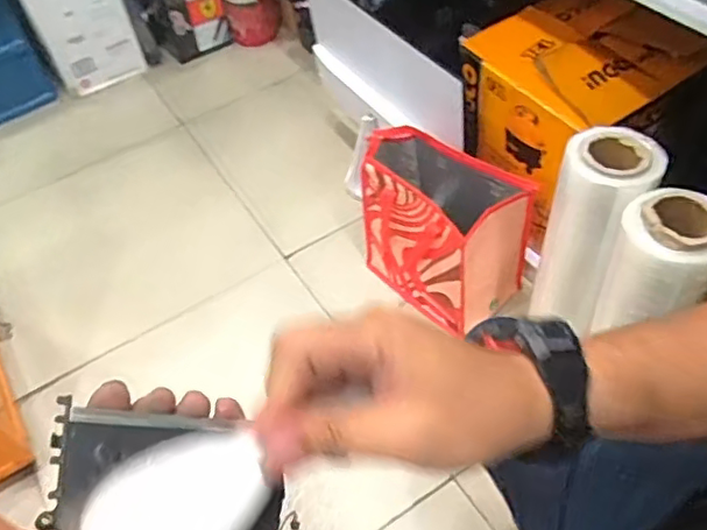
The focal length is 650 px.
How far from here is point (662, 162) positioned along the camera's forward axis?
85.6cm

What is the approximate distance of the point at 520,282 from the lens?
1290 mm

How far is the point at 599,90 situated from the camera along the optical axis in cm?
103.3

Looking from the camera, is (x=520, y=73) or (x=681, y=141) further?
(x=681, y=141)

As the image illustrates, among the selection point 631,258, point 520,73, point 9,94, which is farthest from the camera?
point 9,94

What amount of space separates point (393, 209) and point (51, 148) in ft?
4.415

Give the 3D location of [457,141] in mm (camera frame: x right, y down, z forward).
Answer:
(195, -232, 1211)

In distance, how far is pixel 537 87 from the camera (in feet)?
3.500

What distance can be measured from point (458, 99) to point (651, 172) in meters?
0.415

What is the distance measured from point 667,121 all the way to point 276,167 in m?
0.930

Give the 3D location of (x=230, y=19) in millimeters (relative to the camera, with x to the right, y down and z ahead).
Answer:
(-379, -757, 2001)

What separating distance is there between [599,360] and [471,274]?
92.8 cm

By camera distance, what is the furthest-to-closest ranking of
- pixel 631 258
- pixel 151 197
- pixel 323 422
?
pixel 151 197 > pixel 631 258 > pixel 323 422

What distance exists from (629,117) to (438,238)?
1.212ft

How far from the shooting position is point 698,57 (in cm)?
105.5

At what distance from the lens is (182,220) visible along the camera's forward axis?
159.4 cm

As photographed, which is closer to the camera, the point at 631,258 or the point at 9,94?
the point at 631,258

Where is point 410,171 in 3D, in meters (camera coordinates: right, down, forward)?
(0.117, -0.190, 1.317)

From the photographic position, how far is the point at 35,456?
1.172 m

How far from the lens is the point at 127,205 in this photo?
1.611m

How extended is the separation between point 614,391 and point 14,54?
6.532 ft

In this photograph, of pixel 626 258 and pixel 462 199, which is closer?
pixel 626 258

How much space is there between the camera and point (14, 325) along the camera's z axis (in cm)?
140.4
